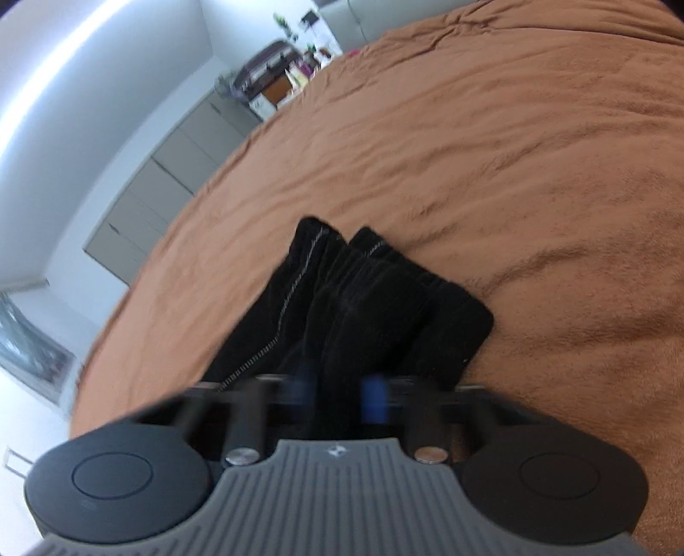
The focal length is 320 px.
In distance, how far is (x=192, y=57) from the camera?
2.287m

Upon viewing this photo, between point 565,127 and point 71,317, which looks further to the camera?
point 71,317

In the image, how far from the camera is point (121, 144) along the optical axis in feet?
8.024

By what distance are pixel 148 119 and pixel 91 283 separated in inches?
74.92

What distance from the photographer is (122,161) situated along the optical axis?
8.411 feet

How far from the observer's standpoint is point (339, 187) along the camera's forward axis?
343 mm

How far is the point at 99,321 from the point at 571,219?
4.148 metres

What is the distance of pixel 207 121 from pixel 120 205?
128.1cm

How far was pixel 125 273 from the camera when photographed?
116.38 inches

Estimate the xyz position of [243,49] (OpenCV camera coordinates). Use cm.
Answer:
(-92.3, -213.4, 217.7)

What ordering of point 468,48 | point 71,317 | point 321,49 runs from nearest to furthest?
point 468,48 < point 321,49 < point 71,317

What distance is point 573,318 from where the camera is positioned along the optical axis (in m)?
0.118

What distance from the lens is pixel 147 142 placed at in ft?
8.601

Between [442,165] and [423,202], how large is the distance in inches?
1.70

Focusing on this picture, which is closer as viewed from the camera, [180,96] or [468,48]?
[468,48]

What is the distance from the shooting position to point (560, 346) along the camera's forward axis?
11.7 centimetres

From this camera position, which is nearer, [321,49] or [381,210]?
[381,210]

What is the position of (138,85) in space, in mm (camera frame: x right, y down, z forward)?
(-1870, -1820, 1983)

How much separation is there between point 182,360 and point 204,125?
335.7cm

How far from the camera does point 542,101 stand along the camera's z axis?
205 mm

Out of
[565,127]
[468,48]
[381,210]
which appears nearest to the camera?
[565,127]

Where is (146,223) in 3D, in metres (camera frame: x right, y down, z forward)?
(-2.146, -0.704, 2.913)

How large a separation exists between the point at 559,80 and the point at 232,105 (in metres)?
3.520
